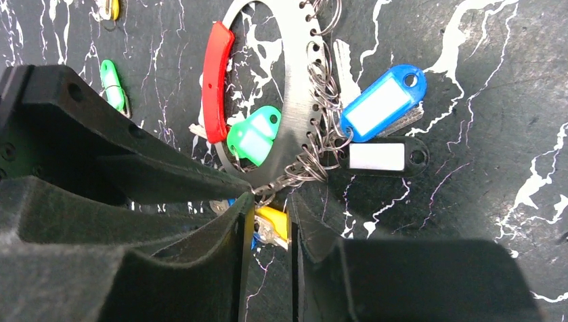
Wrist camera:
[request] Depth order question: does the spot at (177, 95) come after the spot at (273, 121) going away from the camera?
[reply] Yes
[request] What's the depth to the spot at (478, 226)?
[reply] Roughly 146mm
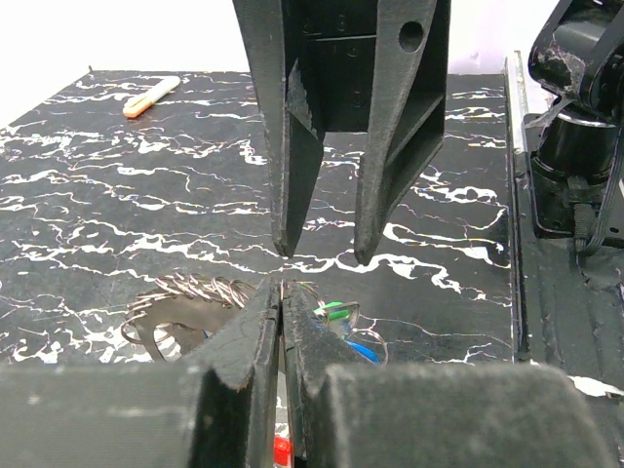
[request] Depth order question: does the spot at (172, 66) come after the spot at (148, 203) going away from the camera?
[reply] Yes
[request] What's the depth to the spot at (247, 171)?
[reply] Roughly 463mm
